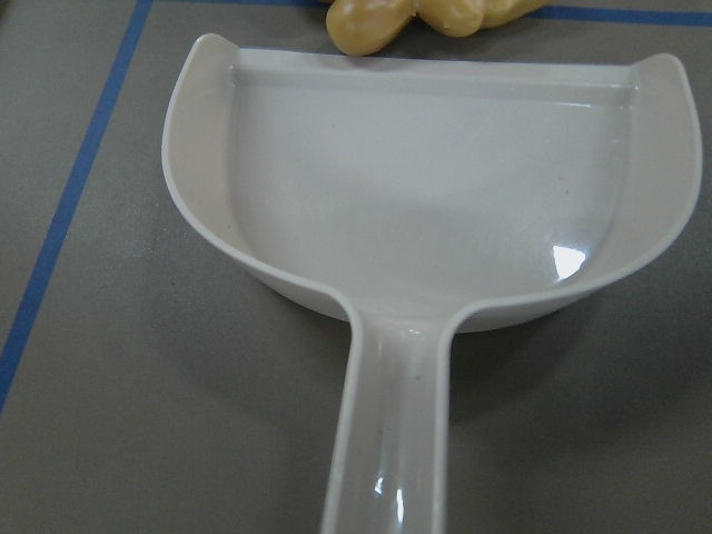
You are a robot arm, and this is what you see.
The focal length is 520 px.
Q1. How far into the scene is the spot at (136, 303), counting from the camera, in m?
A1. That's 0.241 m.

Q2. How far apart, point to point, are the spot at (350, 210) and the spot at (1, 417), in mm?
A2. 180 mm or so.

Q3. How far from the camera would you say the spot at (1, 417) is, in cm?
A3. Somewhere near 22.5 cm.

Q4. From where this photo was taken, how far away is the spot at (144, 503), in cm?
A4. Somewhere near 20.8 cm.

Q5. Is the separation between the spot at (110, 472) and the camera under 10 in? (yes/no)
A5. Yes.

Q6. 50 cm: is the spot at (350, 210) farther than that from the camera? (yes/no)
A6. No.

